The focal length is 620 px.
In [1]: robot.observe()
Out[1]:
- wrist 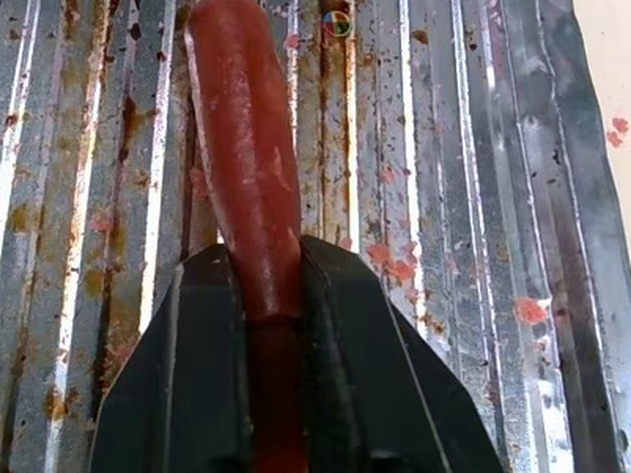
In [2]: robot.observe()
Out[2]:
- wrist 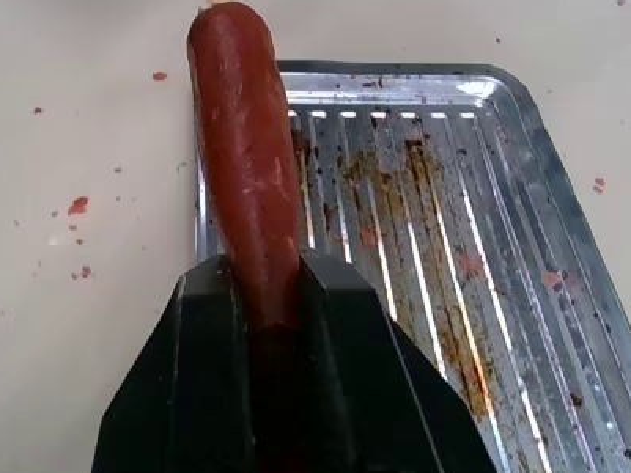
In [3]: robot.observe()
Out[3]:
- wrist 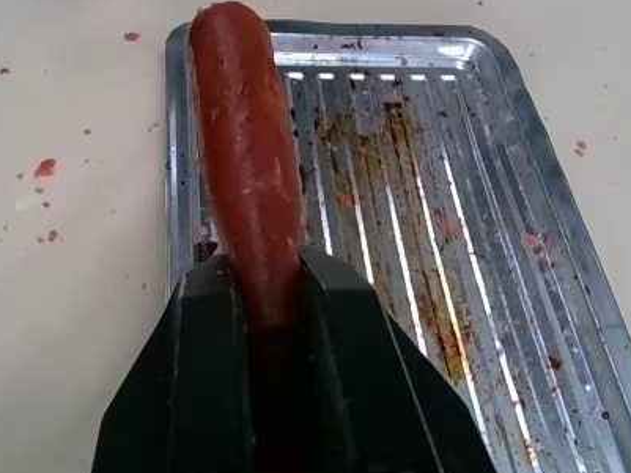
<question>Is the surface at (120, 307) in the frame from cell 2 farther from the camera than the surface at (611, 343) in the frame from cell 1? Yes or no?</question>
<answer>yes</answer>
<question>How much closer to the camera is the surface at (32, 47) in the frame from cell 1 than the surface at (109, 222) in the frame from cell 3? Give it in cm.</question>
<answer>9.7</answer>
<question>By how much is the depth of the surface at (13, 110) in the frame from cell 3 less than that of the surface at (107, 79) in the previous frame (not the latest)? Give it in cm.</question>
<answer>3.5</answer>
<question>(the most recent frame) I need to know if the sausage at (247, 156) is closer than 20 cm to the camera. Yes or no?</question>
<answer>yes</answer>
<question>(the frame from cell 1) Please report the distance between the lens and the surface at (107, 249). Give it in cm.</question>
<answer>10.8</answer>
